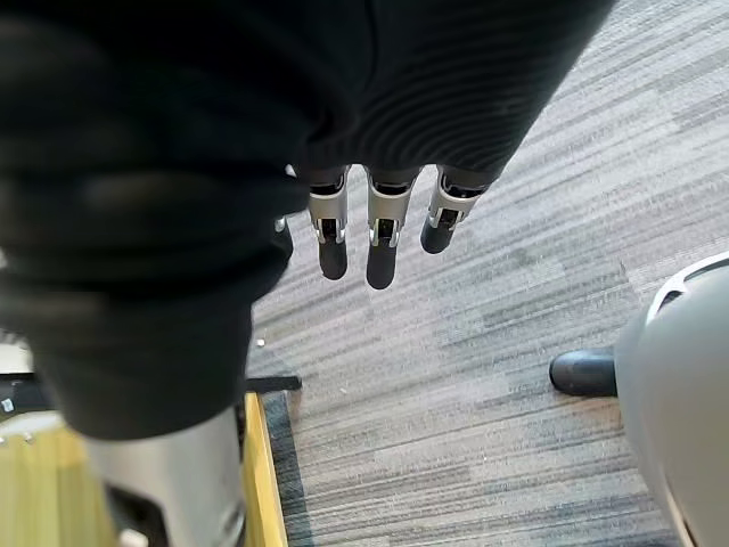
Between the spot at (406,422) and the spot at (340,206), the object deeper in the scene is the spot at (406,422).
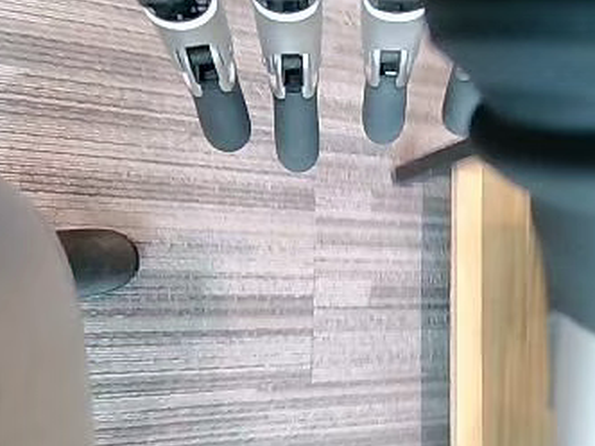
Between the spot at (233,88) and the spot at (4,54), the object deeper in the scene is the spot at (4,54).
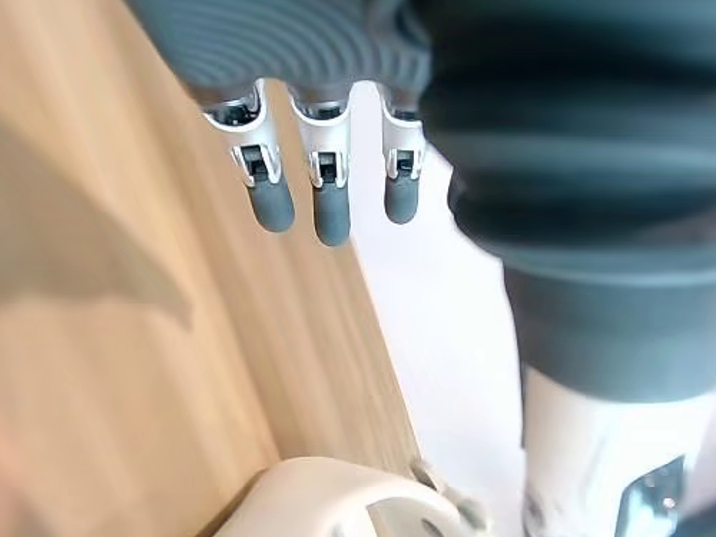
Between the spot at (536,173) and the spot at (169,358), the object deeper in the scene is the spot at (169,358).
